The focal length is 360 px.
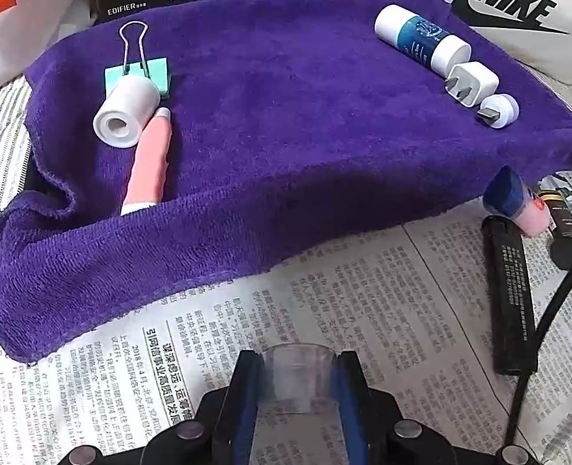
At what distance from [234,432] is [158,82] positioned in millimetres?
199

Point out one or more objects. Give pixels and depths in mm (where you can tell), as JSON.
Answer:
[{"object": "pink pen", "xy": [147, 169], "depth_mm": 152}, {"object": "clear tape roll", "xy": [297, 376]}, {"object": "small white adapter", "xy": [497, 111], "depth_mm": 202}, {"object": "white charger plug", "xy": [471, 81], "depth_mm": 210}, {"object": "newspaper", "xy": [162, 367], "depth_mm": 121}, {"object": "green binder clip", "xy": [139, 67], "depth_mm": 194}]

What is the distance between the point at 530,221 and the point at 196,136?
180mm

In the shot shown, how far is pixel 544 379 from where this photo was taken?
0.120 m

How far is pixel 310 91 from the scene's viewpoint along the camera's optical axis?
0.213 m

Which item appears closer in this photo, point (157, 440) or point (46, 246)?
point (157, 440)

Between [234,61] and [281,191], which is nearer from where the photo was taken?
[281,191]

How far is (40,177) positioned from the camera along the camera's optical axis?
130mm

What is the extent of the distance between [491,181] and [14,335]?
23.7 centimetres

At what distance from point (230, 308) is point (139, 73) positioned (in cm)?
15.8

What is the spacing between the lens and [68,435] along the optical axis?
10.1 centimetres

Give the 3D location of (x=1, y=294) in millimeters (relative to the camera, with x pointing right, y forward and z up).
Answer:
(-106, 101, -20)

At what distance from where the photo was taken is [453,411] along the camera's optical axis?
11.5cm

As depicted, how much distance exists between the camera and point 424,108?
215 mm

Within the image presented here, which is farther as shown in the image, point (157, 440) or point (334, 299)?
point (334, 299)

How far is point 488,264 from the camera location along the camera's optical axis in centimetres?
15.5

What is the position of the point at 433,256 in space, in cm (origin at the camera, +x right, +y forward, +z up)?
(6.8, 15.5, -1.0)

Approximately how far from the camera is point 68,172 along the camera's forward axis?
0.481 feet
